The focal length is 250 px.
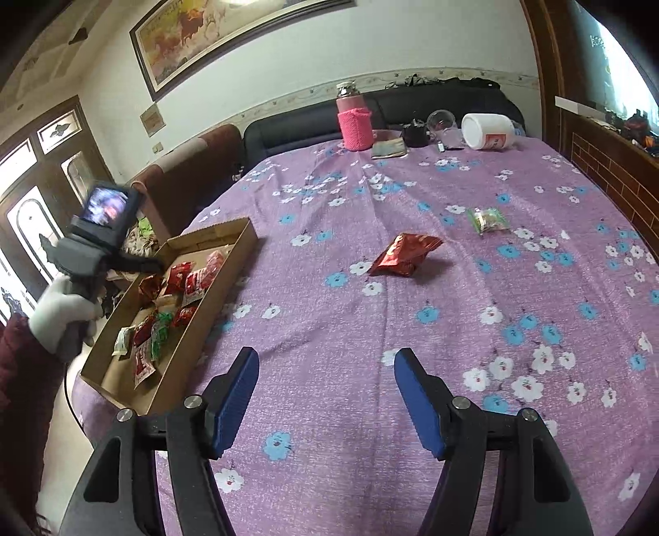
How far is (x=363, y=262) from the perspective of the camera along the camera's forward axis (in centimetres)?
27.6

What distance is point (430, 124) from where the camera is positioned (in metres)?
0.485

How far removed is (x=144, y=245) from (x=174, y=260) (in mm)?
1639

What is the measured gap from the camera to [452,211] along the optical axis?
11.78 inches

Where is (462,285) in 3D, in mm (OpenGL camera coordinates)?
(129, -1, -215)

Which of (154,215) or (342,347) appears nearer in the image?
(342,347)

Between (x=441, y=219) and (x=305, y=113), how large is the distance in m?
1.494

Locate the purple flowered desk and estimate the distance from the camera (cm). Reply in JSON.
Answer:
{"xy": [474, 330], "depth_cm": 17.9}

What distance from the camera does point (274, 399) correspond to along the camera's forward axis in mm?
186

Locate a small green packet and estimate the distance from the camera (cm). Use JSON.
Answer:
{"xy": [488, 219], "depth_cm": 24.6}

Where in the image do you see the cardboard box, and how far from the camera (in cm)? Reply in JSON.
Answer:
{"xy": [231, 264], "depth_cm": 30.1}

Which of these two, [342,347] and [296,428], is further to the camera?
[342,347]

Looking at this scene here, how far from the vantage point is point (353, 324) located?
0.726 feet

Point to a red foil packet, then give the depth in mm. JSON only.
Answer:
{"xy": [406, 255], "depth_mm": 229}

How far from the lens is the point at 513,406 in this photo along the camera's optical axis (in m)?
0.125

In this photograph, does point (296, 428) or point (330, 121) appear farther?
point (330, 121)

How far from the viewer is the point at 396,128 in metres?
1.212

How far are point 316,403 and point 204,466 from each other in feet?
0.460

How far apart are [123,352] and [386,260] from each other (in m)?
0.360

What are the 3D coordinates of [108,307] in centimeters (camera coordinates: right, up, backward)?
(-239.0, -25.9, -201.5)

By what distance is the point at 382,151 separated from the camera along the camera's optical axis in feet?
1.683
